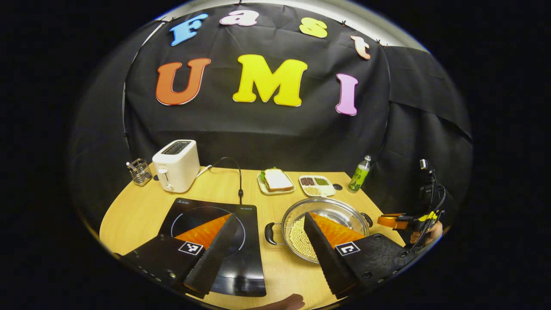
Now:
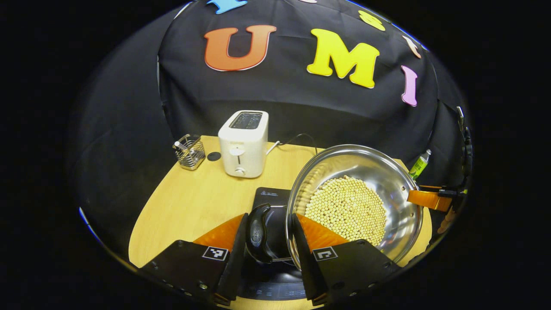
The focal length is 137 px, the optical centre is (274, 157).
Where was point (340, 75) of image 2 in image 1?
[264, 99]
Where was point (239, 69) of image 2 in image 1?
[180, 103]
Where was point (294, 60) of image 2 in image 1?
[223, 90]
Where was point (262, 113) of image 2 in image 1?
[191, 142]
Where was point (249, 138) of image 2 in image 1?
[170, 161]
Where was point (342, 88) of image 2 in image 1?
[266, 111]
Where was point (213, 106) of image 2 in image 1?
[161, 136]
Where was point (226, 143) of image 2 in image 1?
[156, 165]
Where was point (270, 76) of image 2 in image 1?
[202, 108]
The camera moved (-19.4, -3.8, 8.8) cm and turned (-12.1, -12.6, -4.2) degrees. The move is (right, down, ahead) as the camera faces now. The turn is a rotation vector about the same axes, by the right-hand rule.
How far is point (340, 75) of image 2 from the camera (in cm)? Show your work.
Match in image 1: (264, 99)
Lens distortion: too large to triangulate
Depth by eye ≈ 47.2 cm
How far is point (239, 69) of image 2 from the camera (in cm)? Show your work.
Match in image 1: (180, 103)
Lens distortion: too large to triangulate
Depth by eye ≈ 46.3 cm
